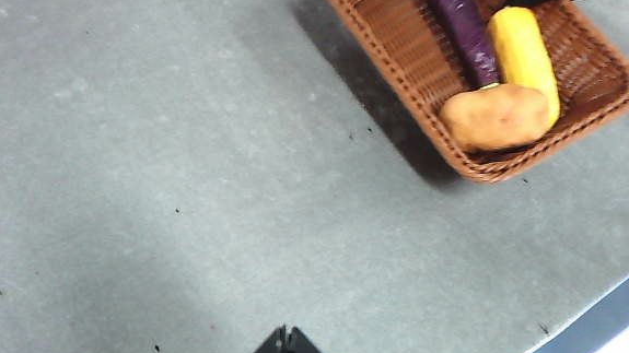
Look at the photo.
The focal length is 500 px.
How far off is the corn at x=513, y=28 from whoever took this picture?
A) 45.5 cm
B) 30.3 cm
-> A
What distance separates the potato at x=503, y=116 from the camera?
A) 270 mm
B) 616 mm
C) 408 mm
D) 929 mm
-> C
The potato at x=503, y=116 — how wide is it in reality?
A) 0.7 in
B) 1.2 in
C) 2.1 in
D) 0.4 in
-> C
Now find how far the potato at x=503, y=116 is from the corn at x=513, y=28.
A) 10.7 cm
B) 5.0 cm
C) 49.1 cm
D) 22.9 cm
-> A
